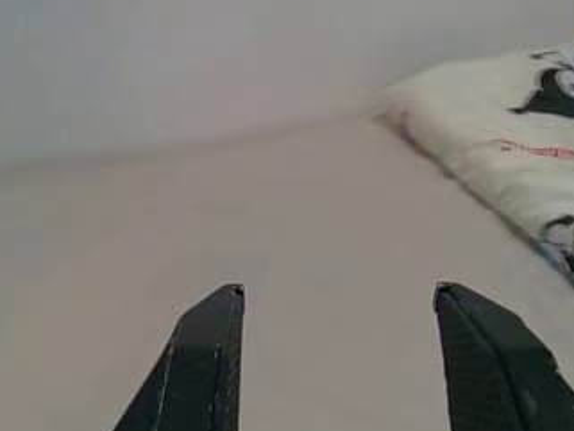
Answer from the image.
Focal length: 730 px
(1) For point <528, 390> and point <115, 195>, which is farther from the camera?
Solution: point <115, 195>
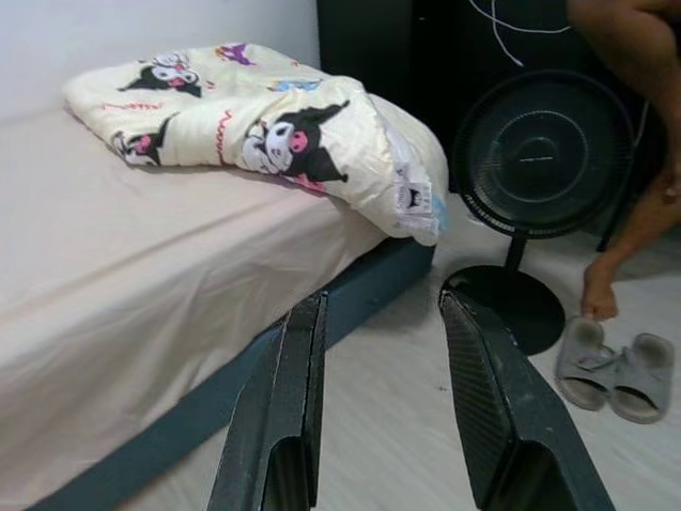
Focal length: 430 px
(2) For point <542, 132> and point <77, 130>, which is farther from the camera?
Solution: point <77, 130>
